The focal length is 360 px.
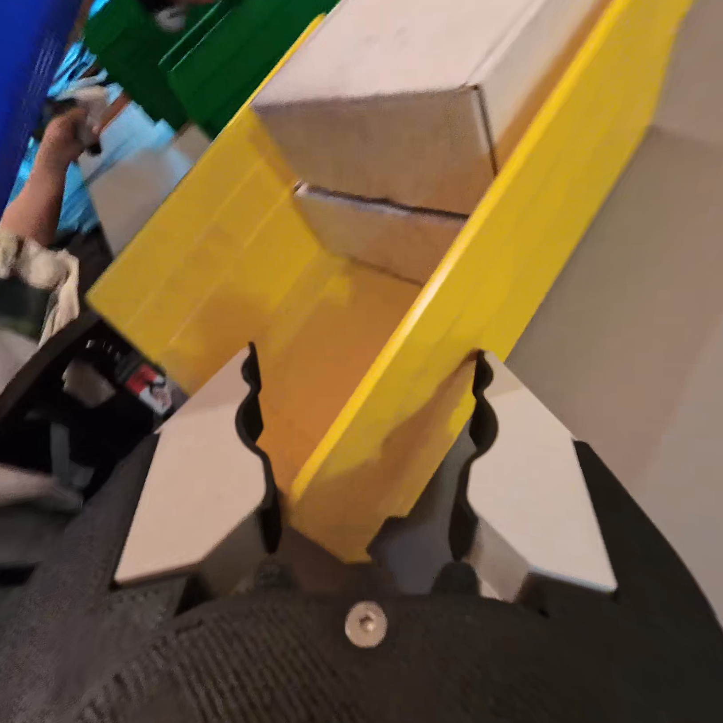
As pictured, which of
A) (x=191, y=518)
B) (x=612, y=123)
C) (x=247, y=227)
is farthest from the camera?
(x=247, y=227)

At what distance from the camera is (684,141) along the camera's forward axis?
0.195m

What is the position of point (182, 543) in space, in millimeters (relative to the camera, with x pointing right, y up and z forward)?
(-32, -33, 63)

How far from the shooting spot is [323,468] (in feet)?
0.328

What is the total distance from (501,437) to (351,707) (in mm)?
62

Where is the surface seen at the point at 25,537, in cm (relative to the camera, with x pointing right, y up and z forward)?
(-58.1, -30.5, 61.5)

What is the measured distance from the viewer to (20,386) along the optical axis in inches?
21.18

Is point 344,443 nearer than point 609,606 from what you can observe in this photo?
No

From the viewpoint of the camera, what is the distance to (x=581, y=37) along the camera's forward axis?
0.131m

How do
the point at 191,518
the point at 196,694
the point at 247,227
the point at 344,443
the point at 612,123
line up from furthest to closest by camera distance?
the point at 247,227
the point at 612,123
the point at 344,443
the point at 191,518
the point at 196,694

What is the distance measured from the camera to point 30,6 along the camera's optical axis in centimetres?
11.8

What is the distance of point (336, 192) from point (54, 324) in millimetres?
683

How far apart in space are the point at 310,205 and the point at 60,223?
983mm

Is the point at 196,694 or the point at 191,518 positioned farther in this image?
the point at 191,518

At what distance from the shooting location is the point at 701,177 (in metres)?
0.181

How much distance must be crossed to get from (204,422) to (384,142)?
0.448 ft

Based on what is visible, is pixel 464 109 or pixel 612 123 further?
pixel 612 123

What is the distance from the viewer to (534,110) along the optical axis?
130mm

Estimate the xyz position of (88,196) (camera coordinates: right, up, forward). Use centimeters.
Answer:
(-63.4, 38.3, 86.3)

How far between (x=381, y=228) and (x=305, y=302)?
0.306ft

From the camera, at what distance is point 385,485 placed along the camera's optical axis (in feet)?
0.431

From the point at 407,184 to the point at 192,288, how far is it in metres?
0.155

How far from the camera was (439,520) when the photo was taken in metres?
0.162
